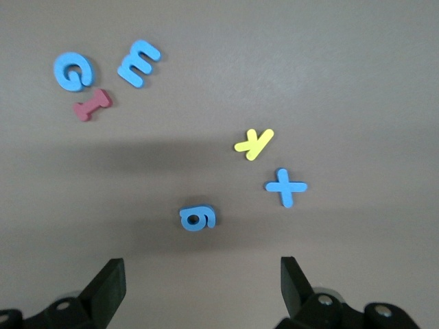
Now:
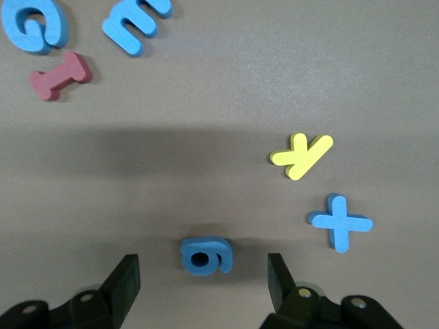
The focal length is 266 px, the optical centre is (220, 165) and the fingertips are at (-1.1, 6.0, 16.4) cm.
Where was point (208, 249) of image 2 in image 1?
[198, 212]
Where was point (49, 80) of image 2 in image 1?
[85, 108]
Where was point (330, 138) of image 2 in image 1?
[272, 130]
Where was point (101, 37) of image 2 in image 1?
[117, 77]
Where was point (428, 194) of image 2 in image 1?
[343, 163]
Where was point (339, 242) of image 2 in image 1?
[286, 200]
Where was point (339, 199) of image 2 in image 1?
[283, 171]
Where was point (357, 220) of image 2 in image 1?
[296, 184]
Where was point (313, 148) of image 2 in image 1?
[261, 138]
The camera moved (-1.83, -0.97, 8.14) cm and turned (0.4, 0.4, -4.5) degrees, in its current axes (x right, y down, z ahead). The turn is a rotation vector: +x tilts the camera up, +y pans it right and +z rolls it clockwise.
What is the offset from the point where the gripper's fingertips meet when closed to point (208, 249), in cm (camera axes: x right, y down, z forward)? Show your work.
In image 1: (198, 212)
Lens distortion: small
Corrected for the turn = (198, 212) rotated by (-0.4, -0.4, 4.5) degrees = (192, 212)
Disparity in y = 212 - 249 = -37 px
Pixels from centre = 212 - 165 = 47 px
Depth = (focal length × move down - pixels from centre × move ahead) / disparity = (266 × (-0.97) - 47 × 8.14) / (-37) = (-258.02 - 382.58) / (-37) = -640.6 / (-37) = 17.3 cm
Right of the camera = (x - centre x) × depth / focal length = (208 - 220) × 17.3 / 266 = -0.8 cm
Down from the camera = (y - centre y) × depth / focal length = (249 - 165) × 17.3 / 266 = 5.5 cm
Offset = (right, down, depth) - fingertips = (-0.8, 5.5, 17.3) - (-1.1, 6.0, 16.4) = (0.3, -0.5, 0.9) cm
Would the fingertips close on that exact spot? maybe
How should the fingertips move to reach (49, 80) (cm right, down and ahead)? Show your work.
In image 1: (85, 108)
Lens distortion: small
Corrected for the turn = (85, 108) rotated by (-0.4, -0.4, 4.5) degrees = (88, 99)
Disparity in x = 88 - 49 = 39 px
Pixels from centre = 88 - 220 = -132 px
Depth = (focal length × move right - pixels from centre × move ahead) / disparity = (266 × (-1.83) - (-132) × 8.14) / 39 = (-486.78 - (-1074.48)) / 39 = 587.7 / 39 = 15.1 cm
Right of the camera = (x - centre x) × depth / focal length = (49 - 220) × 15.1 / 266 = -9.7 cm
Down from the camera = (y - centre y) × depth / focal length = (80 - 165) × 15.1 / 266 = -4.8 cm
Offset = (right, down, depth) - fingertips = (-9.7, -4.8, 15.1) - (-1.1, 6.0, 16.4) = (-8.6, -10.8, -1.3) cm
Would the fingertips close on that exact spot? no
